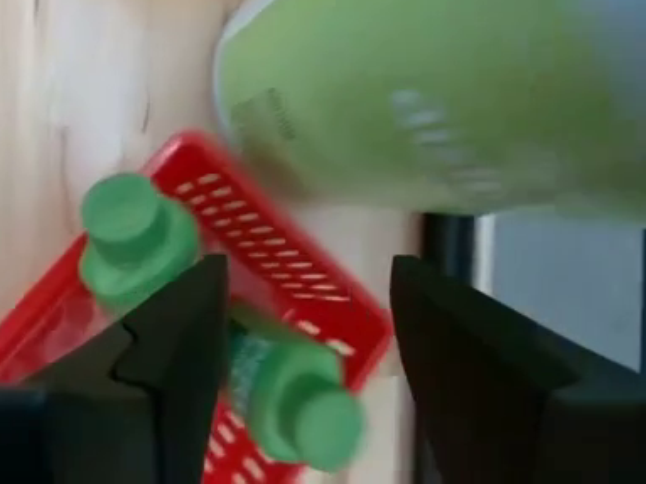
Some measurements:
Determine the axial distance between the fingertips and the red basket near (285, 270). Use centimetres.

10.1 cm more.

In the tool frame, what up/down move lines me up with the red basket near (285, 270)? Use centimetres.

It's 5.6 cm down.

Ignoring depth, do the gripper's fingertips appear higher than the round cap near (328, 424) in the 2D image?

Yes.

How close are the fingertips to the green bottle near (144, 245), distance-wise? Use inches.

That's about 2.0 in.

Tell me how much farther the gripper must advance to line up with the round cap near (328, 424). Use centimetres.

About 1.8 cm.

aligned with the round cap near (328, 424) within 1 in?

no

